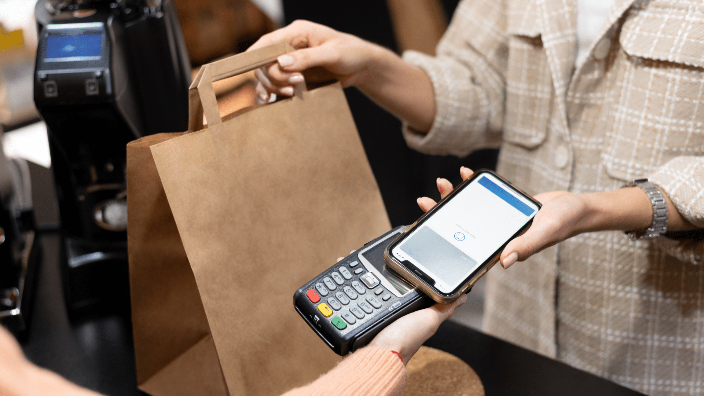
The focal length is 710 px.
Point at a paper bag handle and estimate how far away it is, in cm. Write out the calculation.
Pixel: (224, 71)
Endpoints: (188, 109), (288, 43)
Apparent size = sqrt((288 - 188)^2 + (109 - 43)^2) = 120 px
True size ≈ 11.0 cm
Distance from the camera = focal length * true size / apparent size = 710 * 11.0 / 120 = 65.1 cm
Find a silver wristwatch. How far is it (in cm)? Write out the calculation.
Pixel: (656, 211)
Endpoints: (647, 179), (652, 237)
Apparent size = sqrt((652 - 647)^2 + (237 - 179)^2) = 58 px
True size ≈ 6.0 cm
Distance from the camera = focal length * true size / apparent size = 710 * 6.0 / 58 = 73.4 cm
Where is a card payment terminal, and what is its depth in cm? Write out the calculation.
Pixel: (358, 297)
Endpoints: (310, 325), (398, 275)
Apparent size = sqrt((398 - 310)^2 + (325 - 275)^2) = 101 px
True size ≈ 9.0 cm
Distance from the camera = focal length * true size / apparent size = 710 * 9.0 / 101 = 63.3 cm
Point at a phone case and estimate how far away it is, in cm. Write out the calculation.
Pixel: (476, 273)
Endpoints: (410, 283), (520, 189)
Apparent size = sqrt((520 - 410)^2 + (283 - 189)^2) = 145 px
True size ≈ 13.1 cm
Distance from the camera = focal length * true size / apparent size = 710 * 13.1 / 145 = 64.1 cm
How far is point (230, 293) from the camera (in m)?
0.65
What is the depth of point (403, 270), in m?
0.65
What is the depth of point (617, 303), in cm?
85.6
